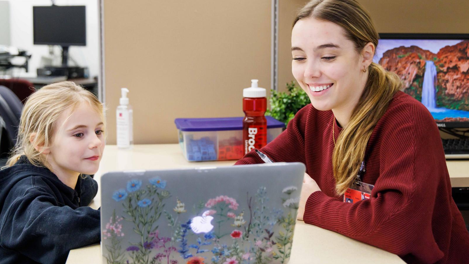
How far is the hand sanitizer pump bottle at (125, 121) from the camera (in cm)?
165.6
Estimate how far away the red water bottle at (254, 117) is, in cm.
147.3
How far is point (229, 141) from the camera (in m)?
1.52
